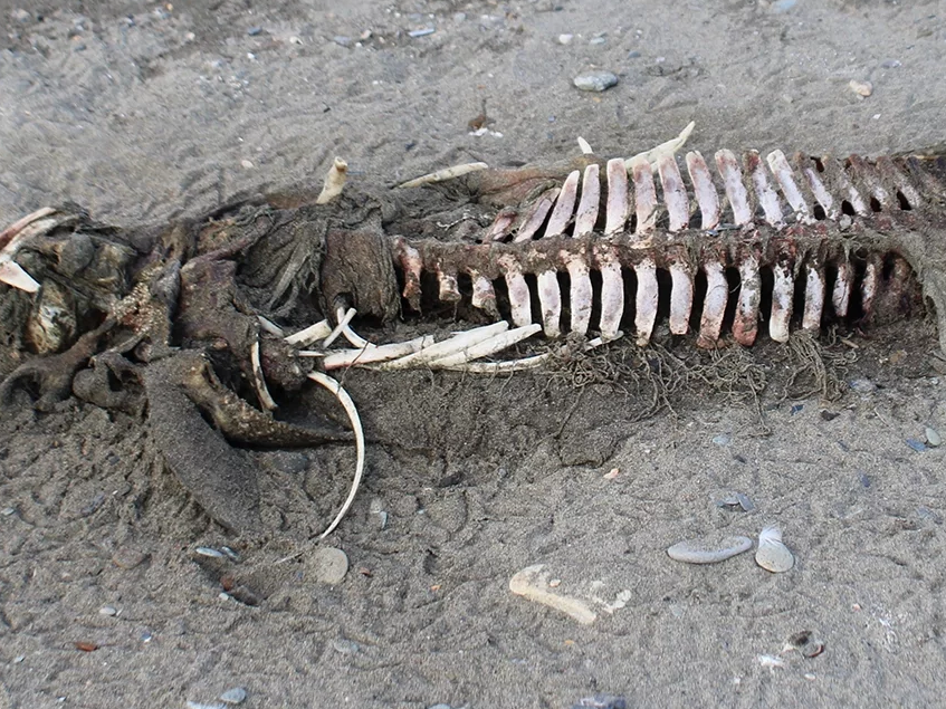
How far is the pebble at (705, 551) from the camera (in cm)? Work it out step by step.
Opposite edges: (667, 552), (753, 543)
True size ~ 18.6 cm
Apparent size = sqrt((753 - 667)**2 + (552 - 543)**2) = 86 px
Focal length ~ 1330 px
Distance = focal length * true size / apparent size = 1330 * 18.6 / 86 = 287.7 cm
